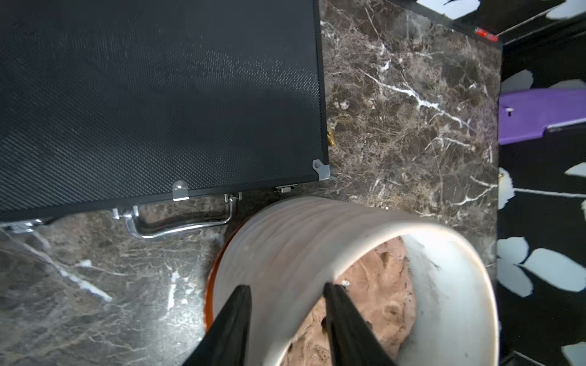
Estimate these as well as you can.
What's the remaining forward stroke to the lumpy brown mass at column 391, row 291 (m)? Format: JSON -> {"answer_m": 0.061}
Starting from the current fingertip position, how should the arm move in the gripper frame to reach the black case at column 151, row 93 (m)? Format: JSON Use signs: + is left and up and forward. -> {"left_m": 0.107, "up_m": 0.070, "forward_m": 0.110}
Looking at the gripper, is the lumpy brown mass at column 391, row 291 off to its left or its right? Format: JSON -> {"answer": "right"}
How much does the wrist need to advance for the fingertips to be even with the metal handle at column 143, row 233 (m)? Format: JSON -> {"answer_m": 0.102}
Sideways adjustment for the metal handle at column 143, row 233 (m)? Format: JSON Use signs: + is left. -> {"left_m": 0.148}
